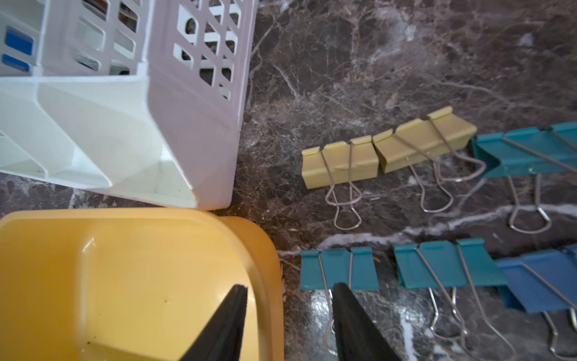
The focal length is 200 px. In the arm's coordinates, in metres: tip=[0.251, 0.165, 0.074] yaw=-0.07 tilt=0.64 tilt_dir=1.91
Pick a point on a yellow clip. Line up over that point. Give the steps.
Yellow clip: pixel (335, 151)
Going straight down, the gripper lands at: (307, 265)
Offset right in the image ≈ 0.021 m
Offset up in the image ≈ 0.076 m
Image right, in the arm's axes = (cos(yaw), sin(yaw)) = (cos(-0.07), sin(-0.07)) = (0.998, -0.070)
Image up, in the arm's axes = (-sin(yaw), cos(yaw)) = (0.070, 0.998)
Move = offset right × image right + offset up × image up = 0.021 × (0.998, -0.070) + 0.076 × (0.070, 0.998) = (0.026, 0.074) m
Target = tip + move = (0.251, 0.165) + (0.026, 0.074) = (0.277, 0.239) m
Distance to move = √(0.026² + 0.074²) = 0.078 m
Lined up to begin with (within 0.02 m)? 0.078 ≥ 0.02, so no
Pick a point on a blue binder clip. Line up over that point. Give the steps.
Blue binder clip: pixel (439, 265)
Going straight down, the gripper lands at: (307, 265)
Offset right in the image ≈ 0.081 m
Offset up in the image ≈ 0.007 m
Image right, in the arm's axes = (cos(yaw), sin(yaw)) = (cos(-0.07), sin(-0.07)) = (0.998, -0.070)
Image up, in the arm's axes = (-sin(yaw), cos(yaw)) = (0.070, 0.998)
Move = offset right × image right + offset up × image up = 0.081 × (0.998, -0.070) + 0.007 × (0.070, 0.998) = (0.081, 0.001) m
Target = tip + move = (0.251, 0.165) + (0.081, 0.001) = (0.332, 0.166) m
Distance to move = √(0.081² + 0.001²) = 0.081 m
Lined up to begin with (within 0.02 m)? 0.081 ≥ 0.02, so no
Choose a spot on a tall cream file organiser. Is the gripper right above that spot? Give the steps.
Tall cream file organiser: pixel (123, 77)
Going straight down, the gripper lands at: (307, 265)
Offset right in the image ≈ -0.073 m
Offset up in the image ≈ 0.095 m
Image right, in the arm's axes = (cos(yaw), sin(yaw)) = (cos(-0.07), sin(-0.07)) = (0.998, -0.070)
Image up, in the arm's axes = (-sin(yaw), cos(yaw)) = (0.070, 0.998)
Move = offset right × image right + offset up × image up = -0.073 × (0.998, -0.070) + 0.095 × (0.070, 0.998) = (-0.066, 0.100) m
Target = tip + move = (0.251, 0.165) + (-0.066, 0.100) = (0.185, 0.265) m
Distance to move = √((-0.066)² + 0.100²) = 0.120 m
Lined up (within 0.02 m)? 0.120 ≥ 0.02, so no
